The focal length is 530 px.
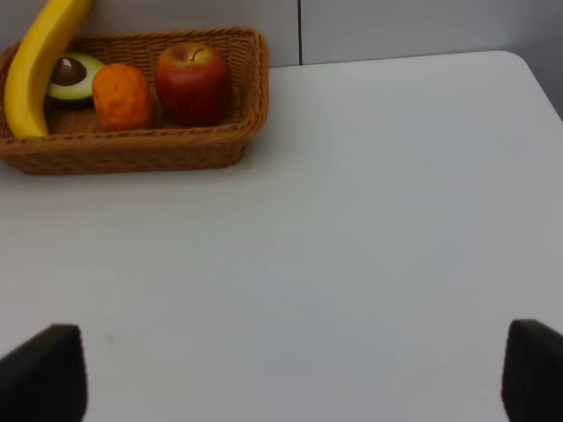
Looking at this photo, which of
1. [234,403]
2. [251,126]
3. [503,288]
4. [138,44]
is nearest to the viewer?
[234,403]

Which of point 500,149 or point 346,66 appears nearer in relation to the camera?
point 500,149

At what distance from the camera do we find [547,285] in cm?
43.3

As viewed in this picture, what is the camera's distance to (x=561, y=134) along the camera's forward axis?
56.1cm

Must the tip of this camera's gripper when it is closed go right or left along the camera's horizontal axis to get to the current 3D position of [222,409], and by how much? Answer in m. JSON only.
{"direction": "left", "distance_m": 0.045}

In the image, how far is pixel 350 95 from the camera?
0.63 meters

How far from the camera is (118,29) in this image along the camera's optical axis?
0.62 metres

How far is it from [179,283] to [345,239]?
0.15 m

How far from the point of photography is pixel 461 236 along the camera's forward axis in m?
0.47

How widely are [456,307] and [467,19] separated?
385mm

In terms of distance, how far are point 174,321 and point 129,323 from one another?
1.42 inches

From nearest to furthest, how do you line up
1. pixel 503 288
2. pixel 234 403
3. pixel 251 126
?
pixel 234 403, pixel 503 288, pixel 251 126

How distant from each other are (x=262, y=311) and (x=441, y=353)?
14.0 centimetres

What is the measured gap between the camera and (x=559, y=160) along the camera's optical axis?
53.4 cm

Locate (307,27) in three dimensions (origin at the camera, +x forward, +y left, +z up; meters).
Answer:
(0.635, -0.033, 0.222)

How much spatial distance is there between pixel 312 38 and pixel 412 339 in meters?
0.40

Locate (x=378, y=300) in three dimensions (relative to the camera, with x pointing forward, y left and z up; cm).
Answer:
(43.1, -8.0, -7.0)

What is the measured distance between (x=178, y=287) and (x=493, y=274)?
0.26 metres

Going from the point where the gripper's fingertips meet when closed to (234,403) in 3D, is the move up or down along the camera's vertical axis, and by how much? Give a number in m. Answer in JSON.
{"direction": "down", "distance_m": 0.104}

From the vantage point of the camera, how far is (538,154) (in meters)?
0.54

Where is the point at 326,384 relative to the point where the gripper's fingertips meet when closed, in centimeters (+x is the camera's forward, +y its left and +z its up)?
(26.5, -2.9, -9.3)

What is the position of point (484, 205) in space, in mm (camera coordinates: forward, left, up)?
(497, -190, 8)

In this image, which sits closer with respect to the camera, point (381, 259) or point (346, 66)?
point (381, 259)

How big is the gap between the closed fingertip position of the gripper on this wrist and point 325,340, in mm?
298

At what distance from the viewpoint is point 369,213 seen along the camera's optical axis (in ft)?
1.63

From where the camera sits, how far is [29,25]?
611mm
